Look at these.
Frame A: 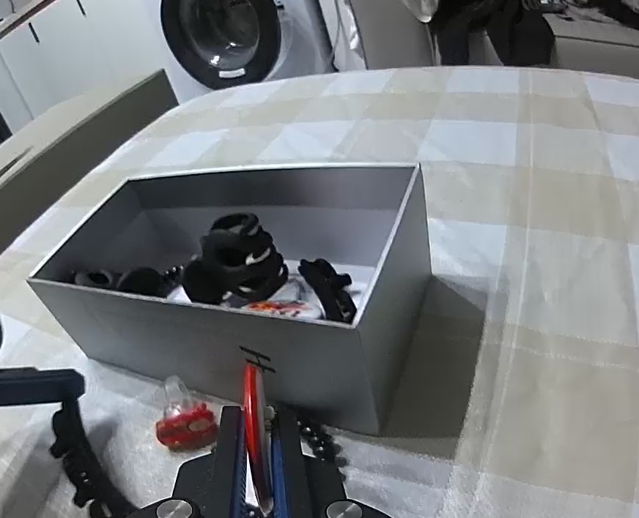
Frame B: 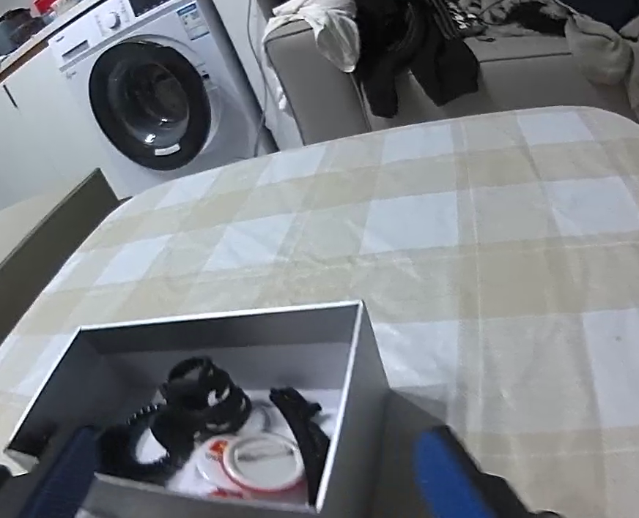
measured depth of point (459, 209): 34.1 centimeters.
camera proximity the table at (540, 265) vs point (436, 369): Point (436, 369).
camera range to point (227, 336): 22.6 centimeters.
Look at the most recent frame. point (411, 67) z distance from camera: 99.0 centimeters.
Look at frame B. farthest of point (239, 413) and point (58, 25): Point (58, 25).
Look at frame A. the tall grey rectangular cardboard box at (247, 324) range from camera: 14.4 centimeters.
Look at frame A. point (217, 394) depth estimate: 19.1 centimeters.
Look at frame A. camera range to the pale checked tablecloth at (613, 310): 18.3 centimeters.
